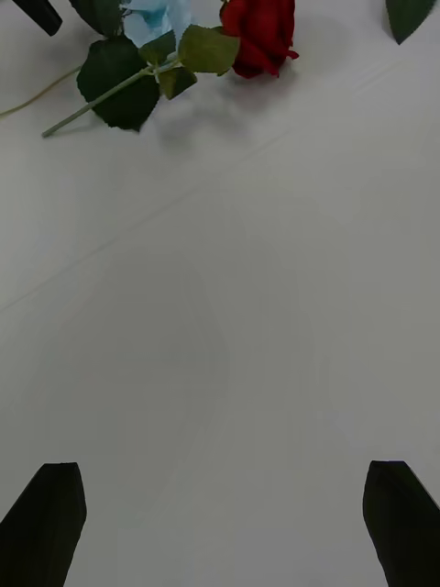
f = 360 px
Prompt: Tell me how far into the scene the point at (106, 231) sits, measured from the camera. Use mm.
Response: 364

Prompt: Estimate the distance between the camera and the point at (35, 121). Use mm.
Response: 452

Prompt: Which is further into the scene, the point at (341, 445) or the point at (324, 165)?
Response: point at (324, 165)

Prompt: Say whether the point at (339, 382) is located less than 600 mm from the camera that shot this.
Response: yes

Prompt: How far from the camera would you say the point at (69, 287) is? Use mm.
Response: 362

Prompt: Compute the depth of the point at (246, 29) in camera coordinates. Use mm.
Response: 295

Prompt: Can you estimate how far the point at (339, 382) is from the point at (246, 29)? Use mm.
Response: 291

